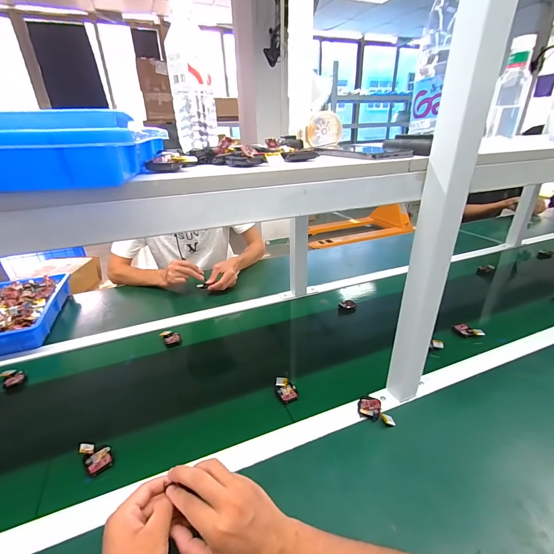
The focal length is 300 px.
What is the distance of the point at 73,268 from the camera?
213.4cm

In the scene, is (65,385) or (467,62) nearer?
(467,62)

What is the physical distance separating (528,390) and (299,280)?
55.6cm

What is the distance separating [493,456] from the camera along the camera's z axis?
45.5cm

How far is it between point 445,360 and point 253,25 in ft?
8.16

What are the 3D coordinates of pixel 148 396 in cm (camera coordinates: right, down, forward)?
(-52.6, 49.3, 121.5)

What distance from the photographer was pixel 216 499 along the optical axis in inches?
12.19

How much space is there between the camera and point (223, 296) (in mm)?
944

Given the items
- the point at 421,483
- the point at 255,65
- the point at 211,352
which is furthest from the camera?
the point at 255,65

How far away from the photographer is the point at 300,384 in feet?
3.03

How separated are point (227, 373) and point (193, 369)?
0.461 feet

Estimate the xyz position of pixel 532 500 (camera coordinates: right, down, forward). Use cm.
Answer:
(34.2, 30.1, 40.1)

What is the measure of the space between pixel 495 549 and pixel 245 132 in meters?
2.76

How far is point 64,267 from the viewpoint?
2162 mm

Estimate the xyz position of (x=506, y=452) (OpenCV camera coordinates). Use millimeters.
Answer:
(354, 272, 463)

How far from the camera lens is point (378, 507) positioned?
396 millimetres

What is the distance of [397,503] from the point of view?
0.40 m

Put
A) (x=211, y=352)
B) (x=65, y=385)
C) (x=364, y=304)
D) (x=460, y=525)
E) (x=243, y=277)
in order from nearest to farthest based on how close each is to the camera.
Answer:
(x=460, y=525), (x=364, y=304), (x=243, y=277), (x=211, y=352), (x=65, y=385)

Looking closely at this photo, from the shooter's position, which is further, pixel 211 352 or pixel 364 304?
pixel 211 352

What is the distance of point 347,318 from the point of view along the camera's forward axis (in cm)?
83.3

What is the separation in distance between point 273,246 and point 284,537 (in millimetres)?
2667

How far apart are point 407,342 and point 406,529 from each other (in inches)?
9.89

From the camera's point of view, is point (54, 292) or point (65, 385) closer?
point (54, 292)
